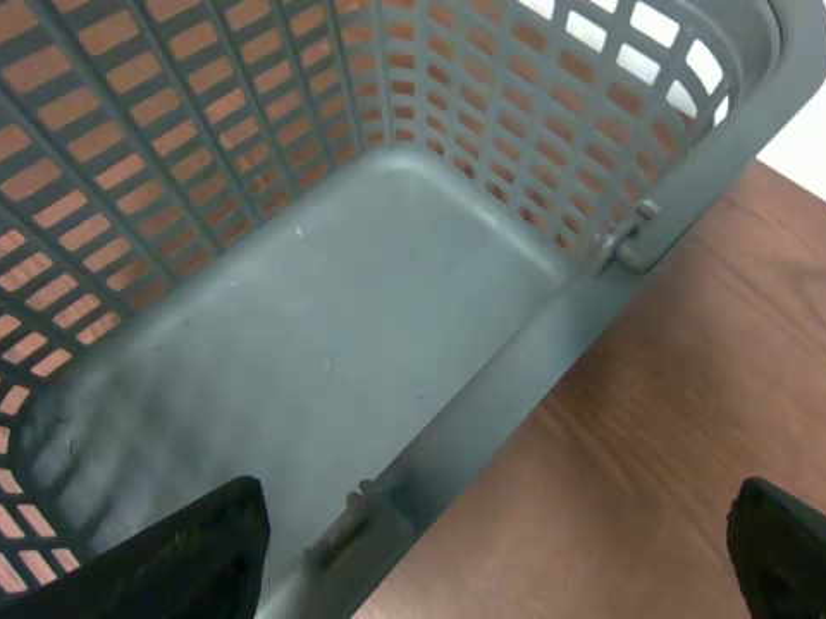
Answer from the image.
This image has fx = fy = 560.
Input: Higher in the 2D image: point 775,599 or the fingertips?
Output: the fingertips
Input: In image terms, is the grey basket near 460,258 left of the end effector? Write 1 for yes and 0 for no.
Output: 1
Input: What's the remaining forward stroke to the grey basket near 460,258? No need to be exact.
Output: 14 inches
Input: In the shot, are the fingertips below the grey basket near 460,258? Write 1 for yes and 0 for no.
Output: 1
